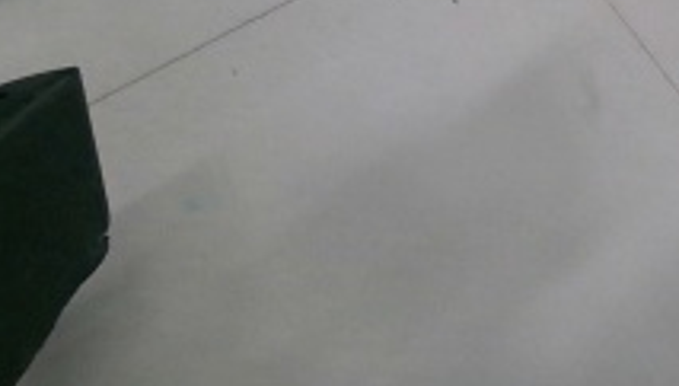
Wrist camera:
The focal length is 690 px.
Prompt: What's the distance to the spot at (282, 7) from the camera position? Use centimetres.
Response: 13.2 centimetres.

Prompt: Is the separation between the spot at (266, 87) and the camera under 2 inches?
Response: No.

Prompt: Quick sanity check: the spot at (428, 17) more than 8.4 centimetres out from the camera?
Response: Yes.

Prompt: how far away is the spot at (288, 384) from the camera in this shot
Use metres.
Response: 0.114 metres.

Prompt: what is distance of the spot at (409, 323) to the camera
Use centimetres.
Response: 12.0 centimetres.

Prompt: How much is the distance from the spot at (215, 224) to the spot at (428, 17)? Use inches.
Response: 2.3 inches.

